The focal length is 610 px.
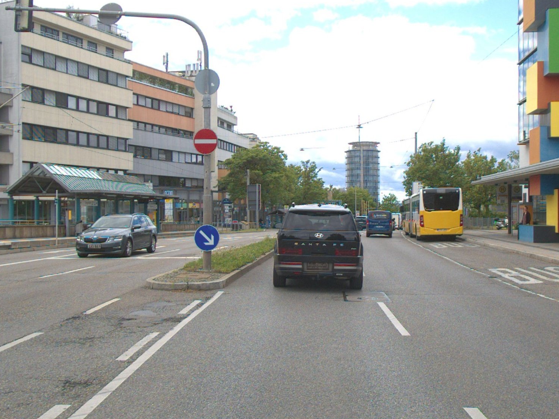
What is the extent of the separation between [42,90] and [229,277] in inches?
2350

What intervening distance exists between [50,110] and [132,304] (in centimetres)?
6230

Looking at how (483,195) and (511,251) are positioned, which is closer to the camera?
(511,251)

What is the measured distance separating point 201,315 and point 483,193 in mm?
59017

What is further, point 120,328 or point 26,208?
point 26,208

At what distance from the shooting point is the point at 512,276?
16019 millimetres

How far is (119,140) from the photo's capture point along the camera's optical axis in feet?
253

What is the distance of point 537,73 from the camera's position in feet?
96.6

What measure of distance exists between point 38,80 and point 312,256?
61.9 meters

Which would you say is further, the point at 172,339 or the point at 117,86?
the point at 117,86

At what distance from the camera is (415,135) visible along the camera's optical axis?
7169cm

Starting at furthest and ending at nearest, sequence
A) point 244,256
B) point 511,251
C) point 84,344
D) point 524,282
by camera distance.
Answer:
point 511,251
point 244,256
point 524,282
point 84,344

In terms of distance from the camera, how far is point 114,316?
9353 millimetres

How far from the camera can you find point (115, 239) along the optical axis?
20.8m

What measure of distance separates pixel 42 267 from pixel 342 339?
1251cm

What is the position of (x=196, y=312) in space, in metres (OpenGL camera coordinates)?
(-1.28, -1.53, -9.48)

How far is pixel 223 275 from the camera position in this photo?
1382 cm

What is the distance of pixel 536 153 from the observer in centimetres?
3011

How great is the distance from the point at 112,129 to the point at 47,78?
35.2 feet

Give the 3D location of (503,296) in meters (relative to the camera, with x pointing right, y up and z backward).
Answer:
(4.40, -1.64, -11.78)

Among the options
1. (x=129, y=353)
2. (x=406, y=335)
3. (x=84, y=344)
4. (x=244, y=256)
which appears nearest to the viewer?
(x=129, y=353)

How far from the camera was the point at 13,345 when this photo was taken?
23.6ft

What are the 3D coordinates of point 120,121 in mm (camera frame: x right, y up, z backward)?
(-19885, 10439, -77147)
